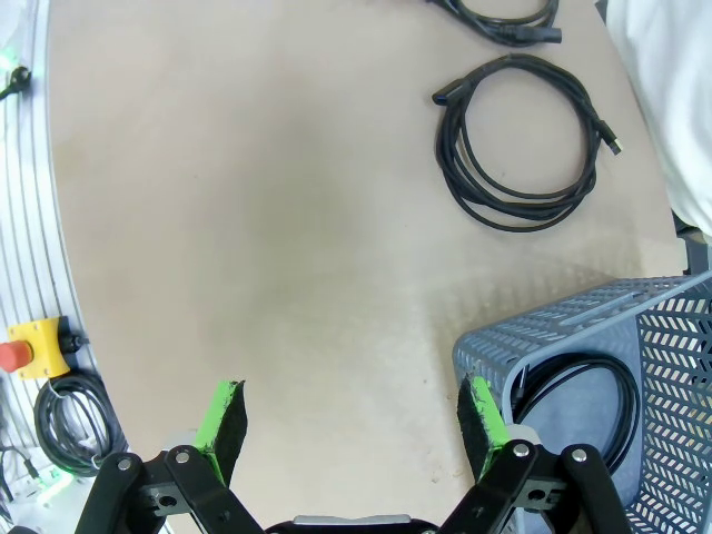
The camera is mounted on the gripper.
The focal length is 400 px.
From the camera, how far is the spot at (533,148)? 12.8in
What distance separates the spot at (231,338) from the camera? 12.4in
Depth of the spot at (597,312) from the viewer? 9.3in
What is the depth value of the spot at (72,421)? 17.1in
In this photo, does the spot at (324,275) lie less than 30in from the point the shot was taken from? (yes/no) Yes
How far from the spot at (231,338) is the spot at (533,148)? 12.2in
What's the depth to the spot at (575,86)? 12.2in
